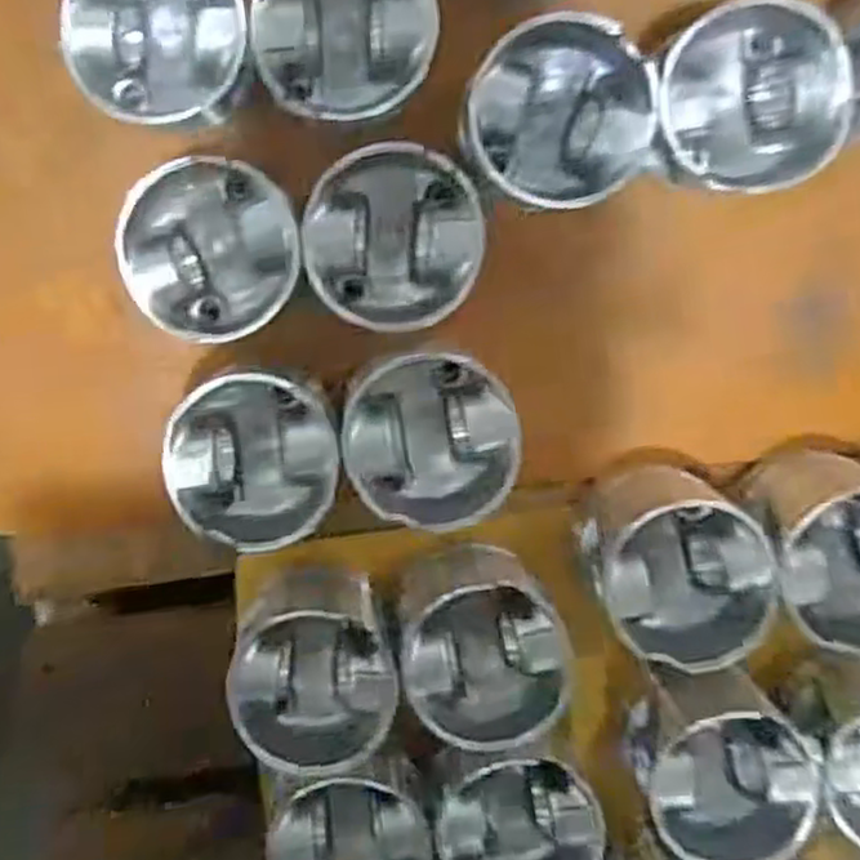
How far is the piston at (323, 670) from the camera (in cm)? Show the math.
Opposite edges: (312, 566), (312, 776)
Actual size ≈ 11.5 cm
Size in pixels = 776 - 566 = 210 px
Focal length ≈ 900 px
Depth = focal length × actual size / size in pixels = 900 × 11.5 / 210 = 49.3 cm
